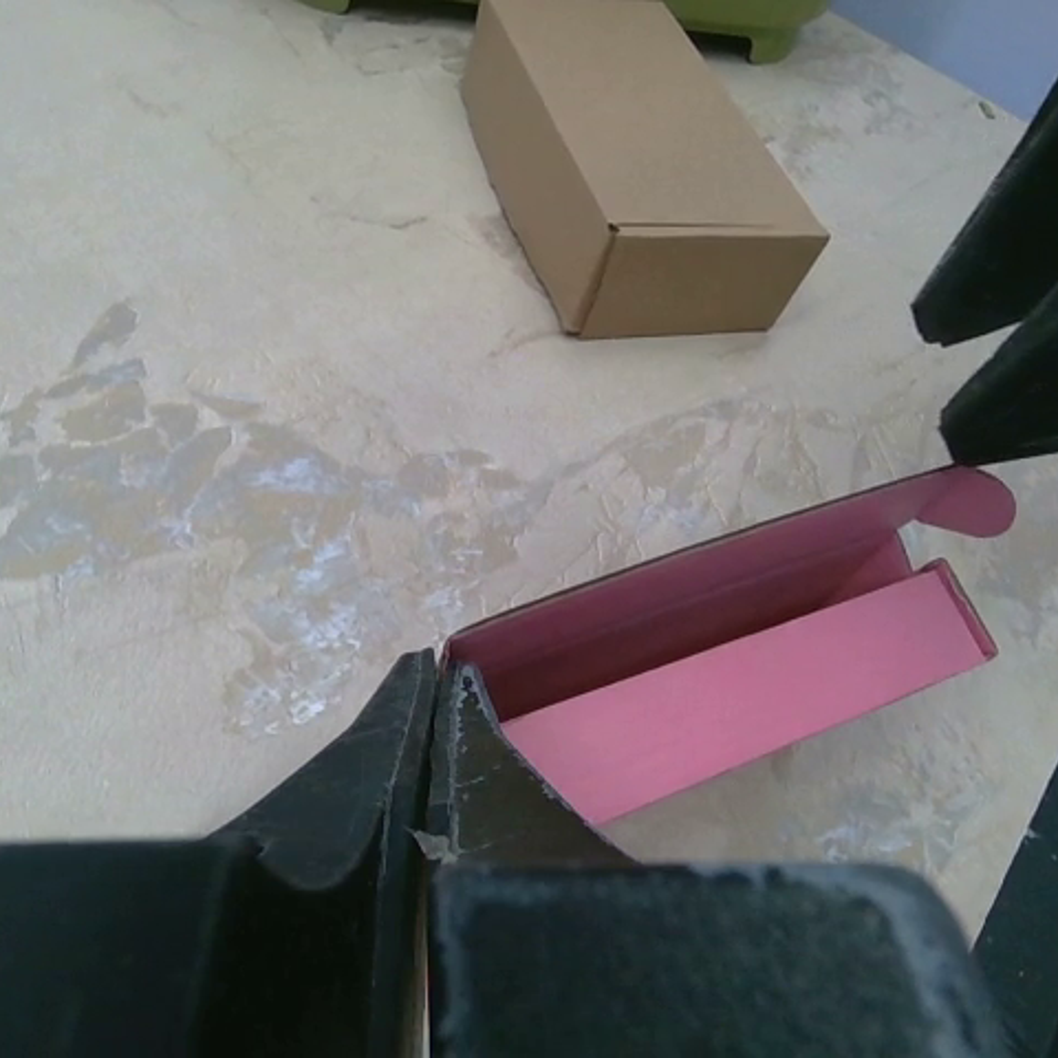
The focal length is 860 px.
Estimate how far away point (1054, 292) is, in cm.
14.7
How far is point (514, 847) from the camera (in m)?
0.07
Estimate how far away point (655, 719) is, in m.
0.16
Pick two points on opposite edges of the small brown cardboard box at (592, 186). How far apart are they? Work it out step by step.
True span ≈ 11.2 cm
Endpoints: (520, 237), (726, 93)
Span in the image = √((726 − 520)² + (237 − 93)²) = 251 px
